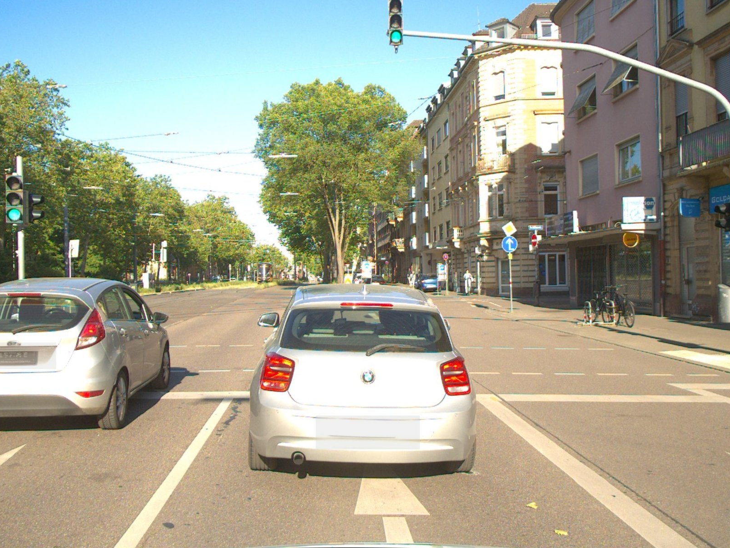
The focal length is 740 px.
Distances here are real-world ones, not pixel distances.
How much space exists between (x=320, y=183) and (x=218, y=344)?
175 feet

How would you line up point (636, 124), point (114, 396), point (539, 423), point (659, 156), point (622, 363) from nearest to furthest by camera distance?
point (114, 396) < point (539, 423) < point (622, 363) < point (659, 156) < point (636, 124)

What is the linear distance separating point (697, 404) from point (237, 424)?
561cm

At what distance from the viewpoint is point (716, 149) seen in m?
20.3

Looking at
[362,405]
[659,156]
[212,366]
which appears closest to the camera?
[362,405]

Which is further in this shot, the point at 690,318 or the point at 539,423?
the point at 690,318

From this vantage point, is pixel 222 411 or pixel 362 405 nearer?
pixel 362 405

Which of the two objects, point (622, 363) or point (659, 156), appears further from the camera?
point (659, 156)

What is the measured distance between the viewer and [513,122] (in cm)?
4830

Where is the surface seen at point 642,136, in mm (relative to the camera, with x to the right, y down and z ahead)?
(9774, -4610, 26242)

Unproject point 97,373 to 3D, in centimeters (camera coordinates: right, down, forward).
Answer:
(-241, 85, 657)

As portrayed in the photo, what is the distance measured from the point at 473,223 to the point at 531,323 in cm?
2952

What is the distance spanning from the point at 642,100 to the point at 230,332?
16.8 metres

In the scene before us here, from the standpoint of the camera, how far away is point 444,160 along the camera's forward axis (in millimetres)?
65661

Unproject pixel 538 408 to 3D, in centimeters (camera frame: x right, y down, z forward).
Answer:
(202, 149, 864)

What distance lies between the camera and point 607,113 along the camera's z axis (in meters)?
29.3

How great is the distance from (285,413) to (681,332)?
15.8 m

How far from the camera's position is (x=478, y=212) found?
52.7m

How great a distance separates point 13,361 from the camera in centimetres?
650

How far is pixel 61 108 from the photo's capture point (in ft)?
190

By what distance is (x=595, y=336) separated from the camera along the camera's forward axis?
60.9 feet

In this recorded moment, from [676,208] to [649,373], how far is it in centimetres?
1398

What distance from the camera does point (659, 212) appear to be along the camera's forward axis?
25.0 m
